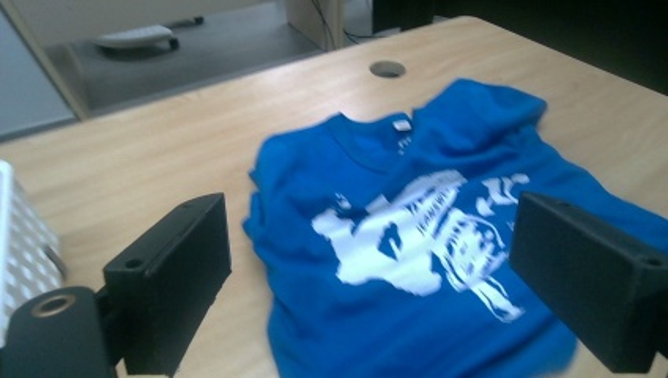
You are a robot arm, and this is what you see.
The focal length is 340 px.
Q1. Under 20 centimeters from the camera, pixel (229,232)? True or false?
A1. False.

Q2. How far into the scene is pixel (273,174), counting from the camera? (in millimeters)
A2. 290 millimeters.

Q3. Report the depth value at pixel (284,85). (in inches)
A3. 16.9 inches.

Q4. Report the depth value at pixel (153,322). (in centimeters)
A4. 6.2 centimeters.

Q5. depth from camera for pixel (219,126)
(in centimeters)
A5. 37.3 centimeters.

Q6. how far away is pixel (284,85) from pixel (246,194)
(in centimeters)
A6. 18.5 centimeters.

